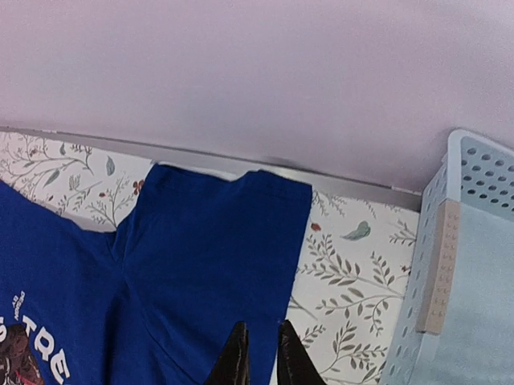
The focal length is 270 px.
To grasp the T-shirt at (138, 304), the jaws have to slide left.
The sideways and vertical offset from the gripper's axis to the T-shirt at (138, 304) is 10.5 cm left and 9.0 cm down.
